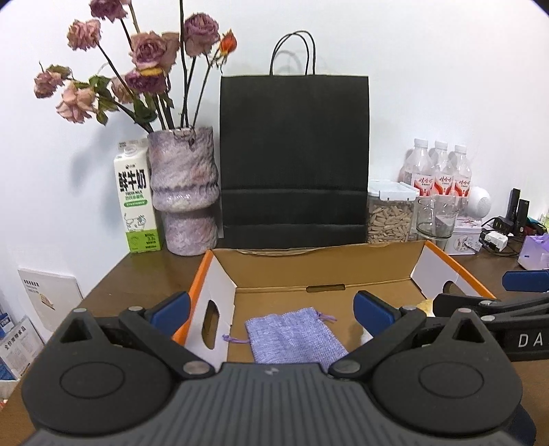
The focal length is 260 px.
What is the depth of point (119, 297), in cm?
35.2
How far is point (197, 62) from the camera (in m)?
0.44
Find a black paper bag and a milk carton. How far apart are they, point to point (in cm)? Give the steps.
Black paper bag: pixel (294, 135), depth ≈ 40.6 cm
Milk carton: pixel (141, 220), depth ≈ 48.0 cm
Gap across the image ≈ 33.5 cm
Depth gap = 48.0 - 40.6 = 7.4 cm
Distance = sqrt(gap across the image^2 + depth gap^2) = sqrt(33.5^2 + 7.4^2) = 34.3 cm
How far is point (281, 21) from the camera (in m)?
0.41
